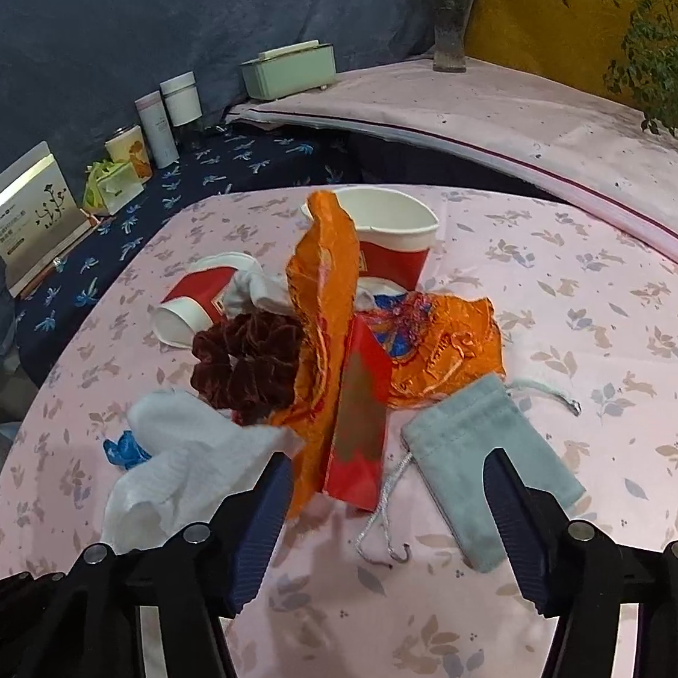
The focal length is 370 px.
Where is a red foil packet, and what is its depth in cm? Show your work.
Position in the image: (358, 432)
Endpoints: (349, 505), (374, 338)
Span in pixels = √((374 − 349)² + (505 − 338)²) = 169 px
Physical span ≈ 8.9 cm
Distance from the camera = focal length × physical span / span in pixels = 370 × 8.9 / 169 = 19.5 cm
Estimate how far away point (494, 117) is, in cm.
49.0
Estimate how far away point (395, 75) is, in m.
0.74
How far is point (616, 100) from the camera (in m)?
0.67
